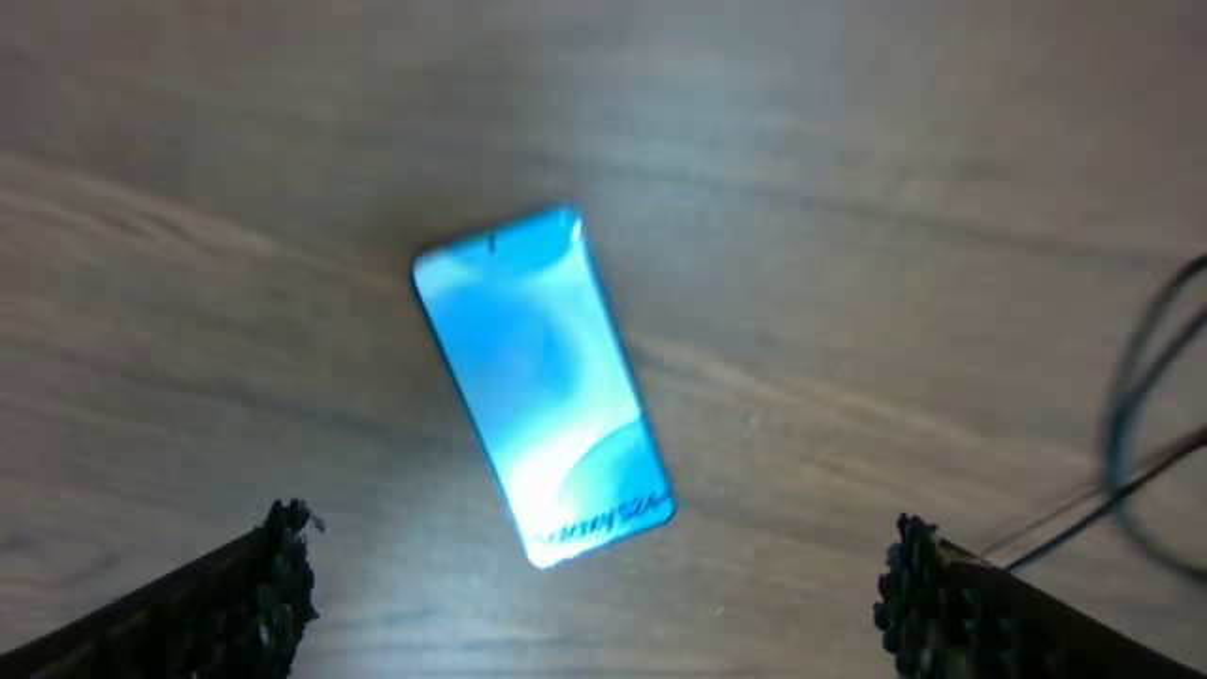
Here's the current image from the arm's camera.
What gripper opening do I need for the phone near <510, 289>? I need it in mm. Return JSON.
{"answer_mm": 72}
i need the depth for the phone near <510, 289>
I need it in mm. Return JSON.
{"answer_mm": 256}
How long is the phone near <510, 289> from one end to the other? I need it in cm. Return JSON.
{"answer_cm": 15.2}
